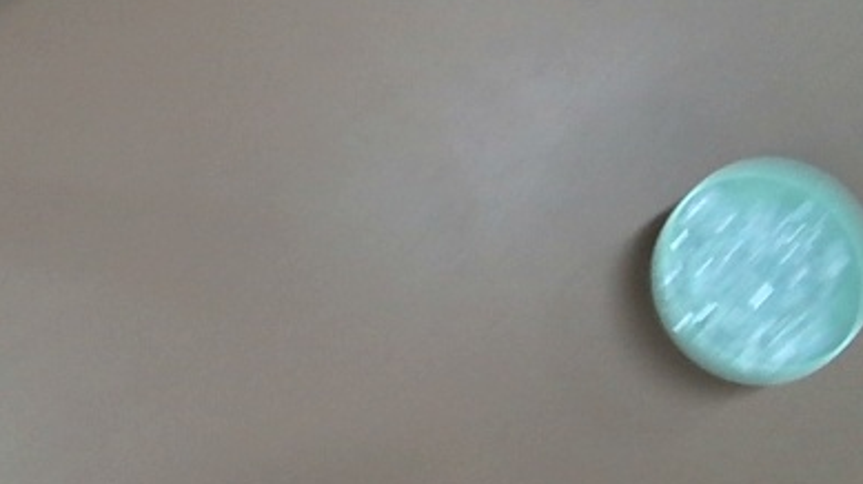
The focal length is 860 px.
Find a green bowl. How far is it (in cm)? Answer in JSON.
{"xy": [768, 251], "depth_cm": 55.6}
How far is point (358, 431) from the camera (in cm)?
59.1
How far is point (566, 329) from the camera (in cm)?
59.2
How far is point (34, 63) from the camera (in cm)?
63.2
